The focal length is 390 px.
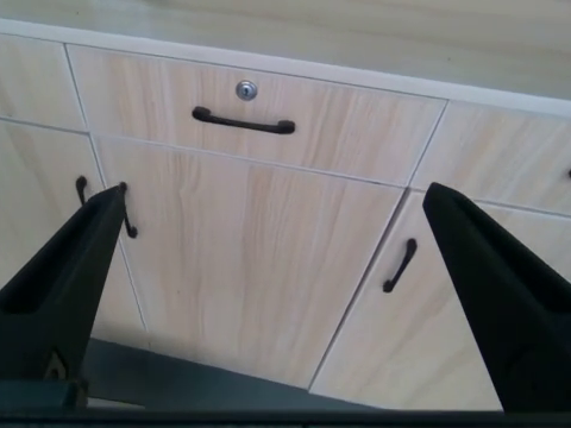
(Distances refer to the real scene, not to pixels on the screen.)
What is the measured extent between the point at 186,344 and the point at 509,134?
92.5cm

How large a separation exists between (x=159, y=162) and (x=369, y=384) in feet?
2.85

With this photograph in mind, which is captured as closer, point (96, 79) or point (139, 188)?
point (96, 79)

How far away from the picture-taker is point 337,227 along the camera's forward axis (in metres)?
0.62

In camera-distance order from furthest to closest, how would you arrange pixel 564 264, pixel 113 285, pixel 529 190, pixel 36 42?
pixel 113 285 → pixel 564 264 → pixel 529 190 → pixel 36 42

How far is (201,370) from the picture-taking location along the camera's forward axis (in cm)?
111.6

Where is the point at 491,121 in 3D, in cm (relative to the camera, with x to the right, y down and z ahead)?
(23.2, -10.5, 46.6)

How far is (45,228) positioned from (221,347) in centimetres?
54.6

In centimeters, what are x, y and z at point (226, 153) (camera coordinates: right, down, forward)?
(-8.3, -8.3, 53.5)

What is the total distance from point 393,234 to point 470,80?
0.826 ft

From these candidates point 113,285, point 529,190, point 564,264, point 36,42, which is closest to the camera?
point 36,42

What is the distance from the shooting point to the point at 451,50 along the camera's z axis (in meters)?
0.49

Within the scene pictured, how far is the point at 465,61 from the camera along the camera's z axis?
47.9 cm

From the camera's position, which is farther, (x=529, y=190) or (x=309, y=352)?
(x=309, y=352)

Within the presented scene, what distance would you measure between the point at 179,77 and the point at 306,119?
0.16 meters

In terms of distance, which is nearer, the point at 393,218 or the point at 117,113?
the point at 117,113

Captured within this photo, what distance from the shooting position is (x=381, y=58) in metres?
0.46

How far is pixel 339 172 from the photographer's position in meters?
0.54

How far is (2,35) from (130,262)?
0.47m

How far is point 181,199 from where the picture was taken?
0.62 meters

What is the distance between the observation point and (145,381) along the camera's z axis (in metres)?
1.09

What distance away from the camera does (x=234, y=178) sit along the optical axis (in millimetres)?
571

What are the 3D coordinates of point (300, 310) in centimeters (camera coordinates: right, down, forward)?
(2.9, 20.5, 83.1)
